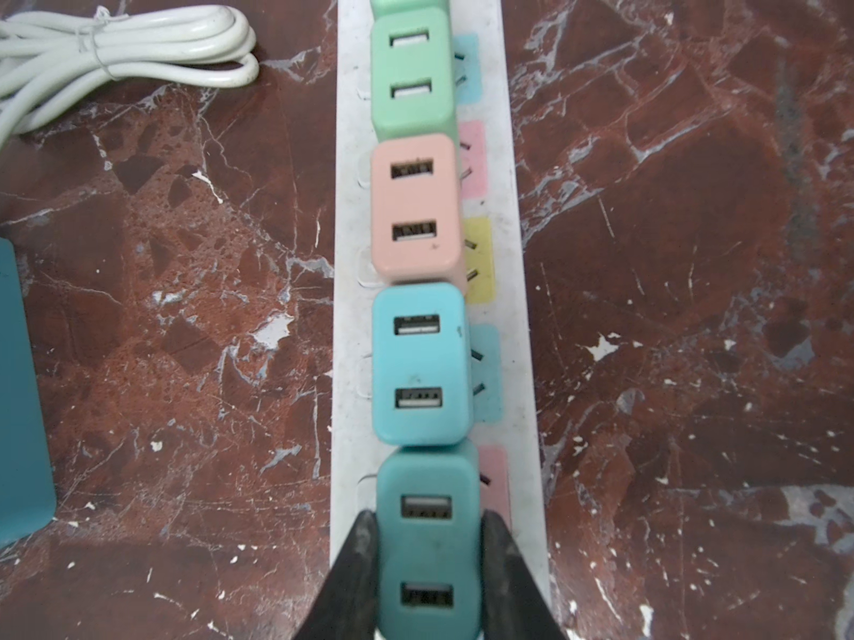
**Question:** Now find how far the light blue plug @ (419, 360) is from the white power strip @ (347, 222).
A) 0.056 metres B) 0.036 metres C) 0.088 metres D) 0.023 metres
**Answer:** C

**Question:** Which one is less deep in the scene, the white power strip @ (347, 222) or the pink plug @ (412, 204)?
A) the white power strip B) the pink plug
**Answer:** B

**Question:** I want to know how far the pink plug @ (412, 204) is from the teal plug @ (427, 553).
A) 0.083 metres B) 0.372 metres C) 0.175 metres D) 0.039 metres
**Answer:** A

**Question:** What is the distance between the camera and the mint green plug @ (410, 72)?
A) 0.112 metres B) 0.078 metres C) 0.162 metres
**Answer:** A

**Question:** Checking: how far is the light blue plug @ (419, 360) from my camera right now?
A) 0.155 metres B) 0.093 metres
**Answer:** B

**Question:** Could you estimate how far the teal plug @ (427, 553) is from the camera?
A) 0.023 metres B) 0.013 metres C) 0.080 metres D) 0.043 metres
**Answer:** C

